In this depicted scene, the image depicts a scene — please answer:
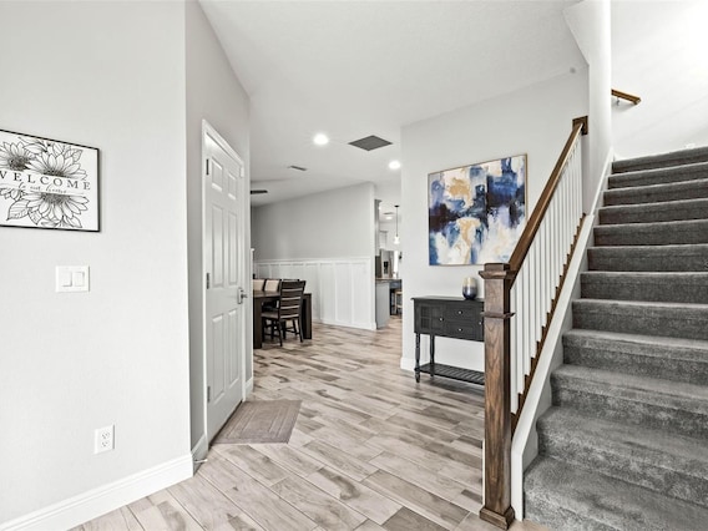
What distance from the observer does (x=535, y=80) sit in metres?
3.38

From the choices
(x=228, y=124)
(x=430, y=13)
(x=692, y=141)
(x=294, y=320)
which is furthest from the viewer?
(x=294, y=320)

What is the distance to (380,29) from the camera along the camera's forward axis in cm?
264

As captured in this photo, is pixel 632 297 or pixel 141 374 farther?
pixel 632 297

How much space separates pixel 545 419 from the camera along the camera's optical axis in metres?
1.94

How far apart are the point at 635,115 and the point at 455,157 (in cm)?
239

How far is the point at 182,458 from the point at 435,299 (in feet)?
8.35

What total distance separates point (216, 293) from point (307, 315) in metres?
3.63

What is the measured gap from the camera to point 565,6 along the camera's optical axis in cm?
249

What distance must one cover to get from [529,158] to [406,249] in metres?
1.58

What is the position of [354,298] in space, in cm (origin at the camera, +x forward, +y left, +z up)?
(742, -1, -65)

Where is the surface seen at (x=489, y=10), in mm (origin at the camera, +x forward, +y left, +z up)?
(2482, -891, 1683)

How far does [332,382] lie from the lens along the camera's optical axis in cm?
393

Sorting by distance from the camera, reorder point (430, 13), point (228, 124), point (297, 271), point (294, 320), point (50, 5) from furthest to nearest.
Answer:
point (297, 271) → point (294, 320) → point (228, 124) → point (430, 13) → point (50, 5)

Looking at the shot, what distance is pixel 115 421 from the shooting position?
6.17 ft

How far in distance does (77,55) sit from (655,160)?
178 inches

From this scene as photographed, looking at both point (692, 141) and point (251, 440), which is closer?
point (251, 440)

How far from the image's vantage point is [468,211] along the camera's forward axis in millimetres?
3891

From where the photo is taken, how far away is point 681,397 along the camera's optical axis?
5.77ft

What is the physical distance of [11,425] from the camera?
1.59 m

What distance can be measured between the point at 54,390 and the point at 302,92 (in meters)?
3.04

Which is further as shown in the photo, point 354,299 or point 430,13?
point 354,299

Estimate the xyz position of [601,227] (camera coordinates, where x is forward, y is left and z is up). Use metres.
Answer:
(3.03, -1.98, 0.31)
